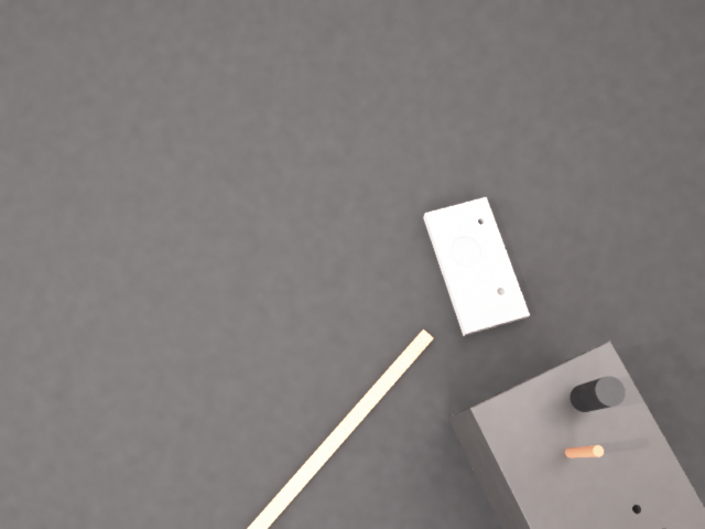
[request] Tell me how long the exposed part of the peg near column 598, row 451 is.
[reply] around 38 mm
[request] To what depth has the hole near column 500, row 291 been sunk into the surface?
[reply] around 4 mm
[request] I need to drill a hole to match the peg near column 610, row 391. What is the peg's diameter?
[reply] around 14 mm
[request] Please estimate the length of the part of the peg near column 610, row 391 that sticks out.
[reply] around 35 mm
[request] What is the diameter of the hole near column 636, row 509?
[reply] around 5 mm
